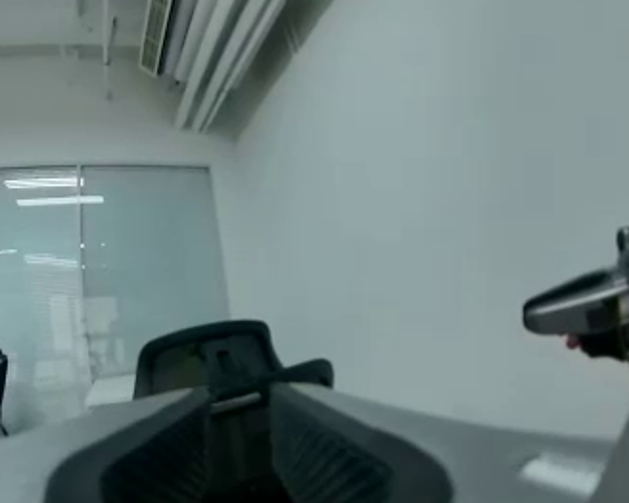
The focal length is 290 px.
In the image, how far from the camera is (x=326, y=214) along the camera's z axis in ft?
5.385

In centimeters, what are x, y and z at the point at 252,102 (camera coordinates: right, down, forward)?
(-46.7, -124.6, 222.1)

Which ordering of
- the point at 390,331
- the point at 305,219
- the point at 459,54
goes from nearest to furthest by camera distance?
the point at 459,54
the point at 390,331
the point at 305,219

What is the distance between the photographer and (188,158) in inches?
87.03

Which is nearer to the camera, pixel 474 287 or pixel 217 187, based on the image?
pixel 474 287

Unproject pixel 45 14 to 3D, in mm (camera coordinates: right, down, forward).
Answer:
(-1840, -1835, 1157)

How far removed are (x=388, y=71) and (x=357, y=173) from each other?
48.8 cm

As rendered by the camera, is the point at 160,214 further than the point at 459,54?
Yes

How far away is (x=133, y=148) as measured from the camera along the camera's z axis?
194.1 centimetres

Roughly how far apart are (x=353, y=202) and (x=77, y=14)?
2421 mm

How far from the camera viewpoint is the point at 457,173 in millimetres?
1046

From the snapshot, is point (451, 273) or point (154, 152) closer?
point (451, 273)

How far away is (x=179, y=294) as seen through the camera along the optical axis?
1.974 meters

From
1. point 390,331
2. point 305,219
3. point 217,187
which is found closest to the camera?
point 390,331

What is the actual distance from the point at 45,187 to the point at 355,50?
2.238 metres

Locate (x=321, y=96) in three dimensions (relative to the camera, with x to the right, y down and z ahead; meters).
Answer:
(0.071, -0.875, 1.572)

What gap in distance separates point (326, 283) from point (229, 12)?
1669 millimetres

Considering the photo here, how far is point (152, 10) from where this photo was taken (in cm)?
123.9

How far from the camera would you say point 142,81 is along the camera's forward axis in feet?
6.839

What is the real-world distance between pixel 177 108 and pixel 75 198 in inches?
48.45

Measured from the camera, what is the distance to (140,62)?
1.592 metres

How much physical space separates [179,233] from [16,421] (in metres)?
1.861

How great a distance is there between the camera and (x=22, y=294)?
1.289 m
